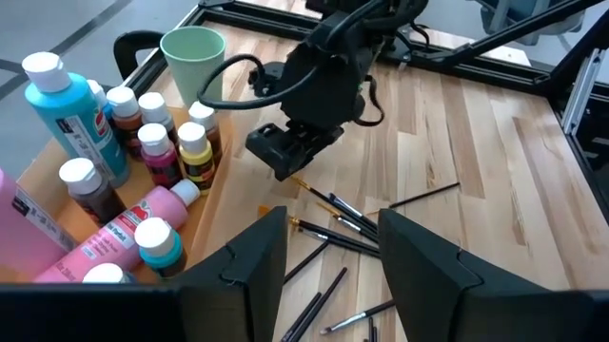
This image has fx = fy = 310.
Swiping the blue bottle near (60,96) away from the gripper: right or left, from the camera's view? Left
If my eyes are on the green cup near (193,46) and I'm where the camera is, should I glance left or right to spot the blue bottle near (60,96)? Left
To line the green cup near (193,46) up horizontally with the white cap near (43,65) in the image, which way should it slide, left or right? Left
